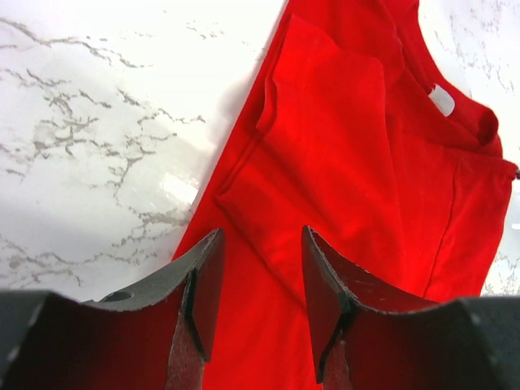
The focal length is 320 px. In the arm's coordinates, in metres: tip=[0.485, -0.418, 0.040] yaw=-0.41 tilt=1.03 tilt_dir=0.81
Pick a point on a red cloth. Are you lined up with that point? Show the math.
Red cloth: pixel (342, 148)
Going straight down, the gripper lands at: (246, 234)
Error right in the picture: about 0.049 m
Error up in the picture: about 0.045 m
Picture right, in the arm's axes = (cos(yaw), sin(yaw)) = (cos(-0.41), sin(-0.41)) = (0.917, -0.399)
Picture up, in the arm's axes = (-sin(yaw), cos(yaw)) = (0.399, 0.917)
Move = error right * picture right + error up * picture up = 0.049 * (0.917, -0.399) + 0.045 * (0.399, 0.917) = (0.063, 0.022) m
New position = tip + move = (0.485, -0.418) + (0.063, 0.022) = (0.548, -0.396) m
Distance to move = sqrt(0.063^2 + 0.022^2) = 0.067 m
Lined up (within 0.02 m)? 0.067 >= 0.02, so no
